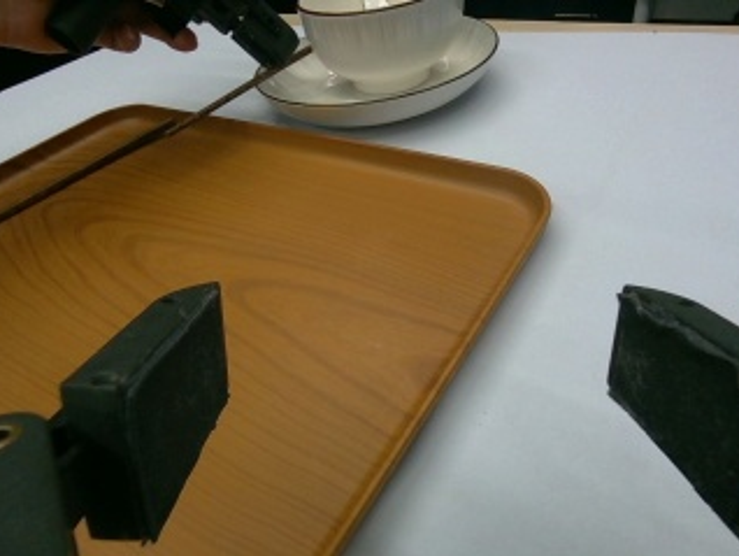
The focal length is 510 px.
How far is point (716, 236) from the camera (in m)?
0.222
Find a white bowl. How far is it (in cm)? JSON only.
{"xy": [379, 45], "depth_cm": 31.9}
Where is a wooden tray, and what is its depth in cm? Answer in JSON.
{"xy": [361, 240], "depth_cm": 25.3}
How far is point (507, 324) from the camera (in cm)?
20.2
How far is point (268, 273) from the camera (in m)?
0.244
